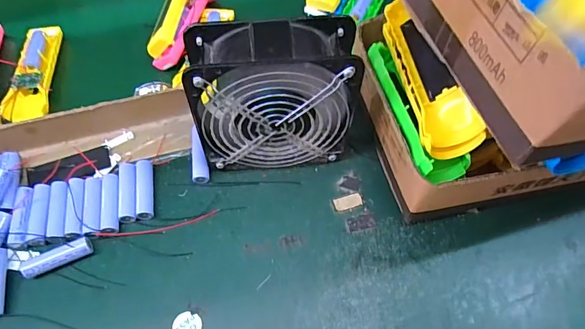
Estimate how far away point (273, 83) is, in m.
0.358
